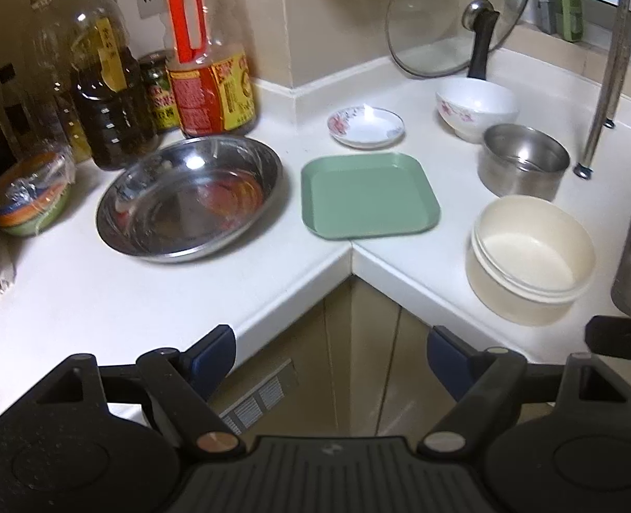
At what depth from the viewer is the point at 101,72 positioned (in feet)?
1.349

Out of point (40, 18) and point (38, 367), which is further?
point (40, 18)

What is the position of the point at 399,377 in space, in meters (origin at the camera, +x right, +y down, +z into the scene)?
(0.112, 0.166, 0.500)

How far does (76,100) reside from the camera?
425mm

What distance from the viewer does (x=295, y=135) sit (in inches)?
20.59

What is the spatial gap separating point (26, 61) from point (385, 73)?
600 millimetres

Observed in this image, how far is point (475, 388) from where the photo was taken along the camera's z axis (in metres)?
0.079

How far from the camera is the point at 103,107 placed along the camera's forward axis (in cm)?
44.2

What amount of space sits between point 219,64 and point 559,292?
0.452 meters

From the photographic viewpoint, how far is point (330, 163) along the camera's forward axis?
45.2cm

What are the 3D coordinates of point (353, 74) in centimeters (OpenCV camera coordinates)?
(5.7, -27.8, 54.7)

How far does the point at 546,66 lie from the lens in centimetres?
59.9

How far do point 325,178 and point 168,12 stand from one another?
0.952 ft

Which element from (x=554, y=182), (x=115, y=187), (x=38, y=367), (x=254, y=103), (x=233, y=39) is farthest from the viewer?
(x=254, y=103)

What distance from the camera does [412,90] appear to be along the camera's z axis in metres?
0.618

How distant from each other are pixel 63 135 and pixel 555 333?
0.685m

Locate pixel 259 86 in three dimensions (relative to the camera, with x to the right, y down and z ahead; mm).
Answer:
(-85, -251, 533)

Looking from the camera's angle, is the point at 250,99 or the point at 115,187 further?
the point at 250,99

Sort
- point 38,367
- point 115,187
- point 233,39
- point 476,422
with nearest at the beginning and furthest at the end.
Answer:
point 476,422
point 38,367
point 115,187
point 233,39

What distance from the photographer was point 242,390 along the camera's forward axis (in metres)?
0.396

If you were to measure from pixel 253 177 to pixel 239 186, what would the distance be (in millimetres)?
19

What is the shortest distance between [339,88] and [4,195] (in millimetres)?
488
